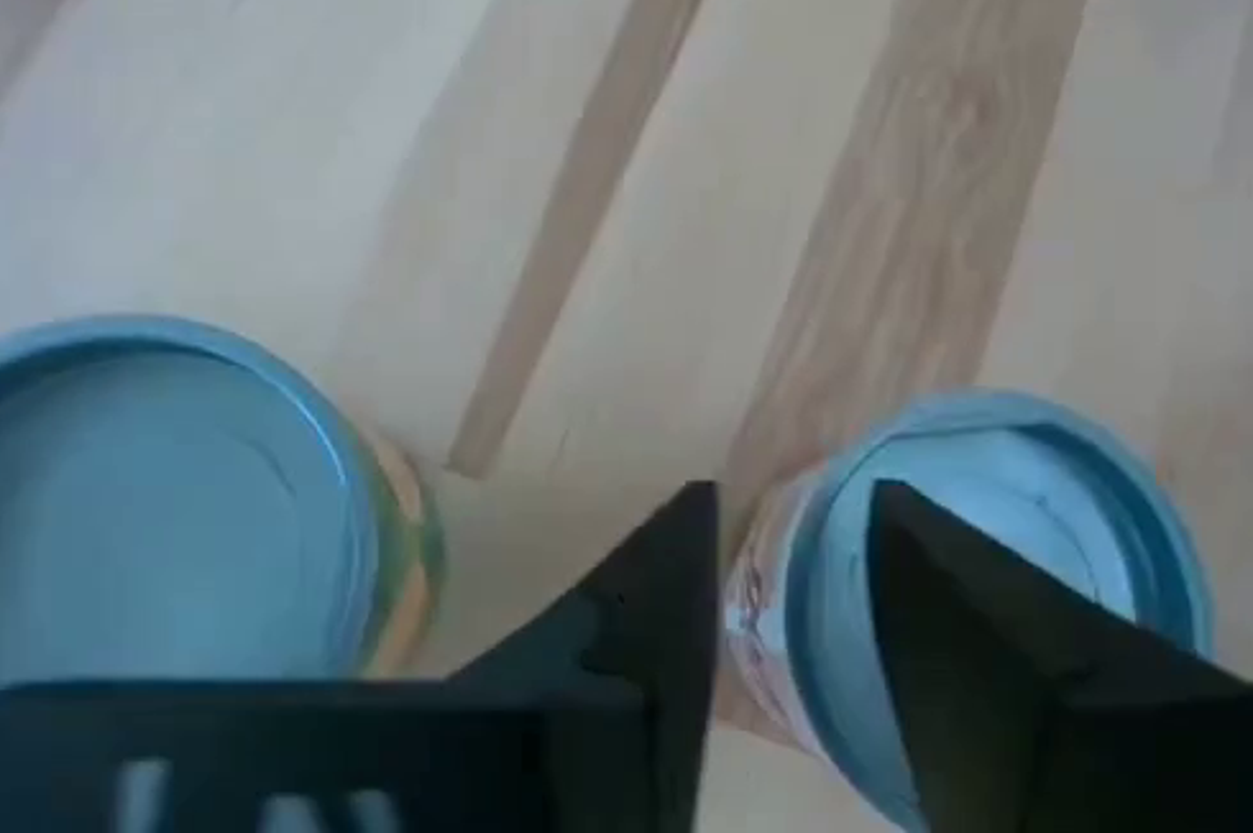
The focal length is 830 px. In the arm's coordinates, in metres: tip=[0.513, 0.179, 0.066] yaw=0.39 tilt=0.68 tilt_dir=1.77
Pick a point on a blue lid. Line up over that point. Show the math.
Blue lid: at (1044, 507)
Where the gripper would land: (793, 522)
Error right in the picture ≈ 0.035 m
Error up in the picture ≈ 0.003 m
Picture right, in the arm's axes = (cos(yaw), sin(yaw)) = (cos(0.39), sin(0.39)) = (0.925, 0.380)
Picture up, in the arm's axes = (-sin(yaw), cos(yaw)) = (-0.380, 0.925)
Move = error right * picture right + error up * picture up = 0.035 * (0.925, 0.380) + 0.003 * (-0.380, 0.925) = (0.031, 0.016) m
Goal = tip + move = (0.513, 0.179) + (0.031, 0.016) = (0.544, 0.195) m
Distance to move = sqrt(0.031^2 + 0.016^2) = 0.035 m
Lined up before the move (within 0.02 m)? 0.035 >= 0.02, so no
